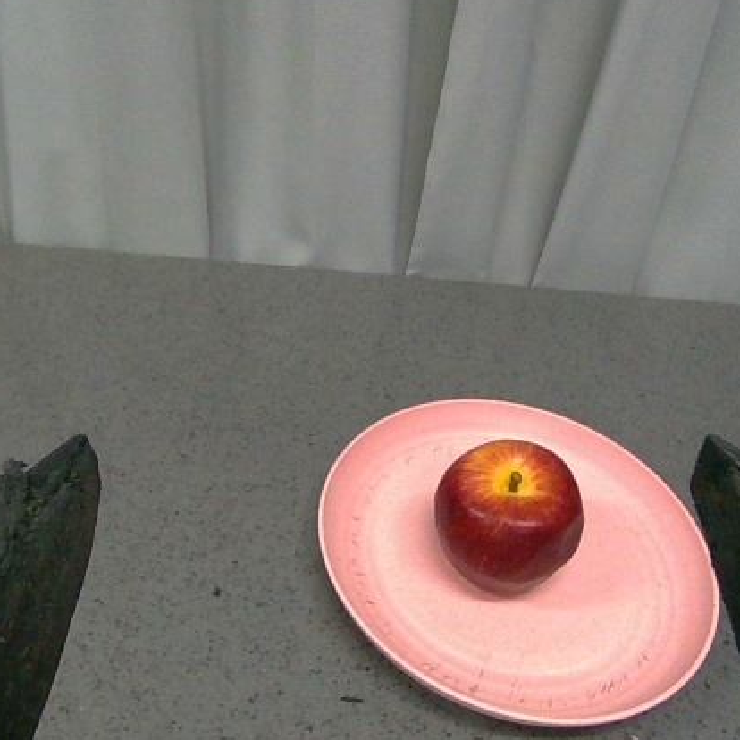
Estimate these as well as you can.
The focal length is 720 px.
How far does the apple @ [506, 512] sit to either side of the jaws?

Right 8.6 cm

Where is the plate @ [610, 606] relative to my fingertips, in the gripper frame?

Right 15.3 cm, then down 27.0 cm, then forward 18.9 cm

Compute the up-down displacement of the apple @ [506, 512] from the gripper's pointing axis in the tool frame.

Down 20.1 cm

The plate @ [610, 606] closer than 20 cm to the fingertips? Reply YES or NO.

NO

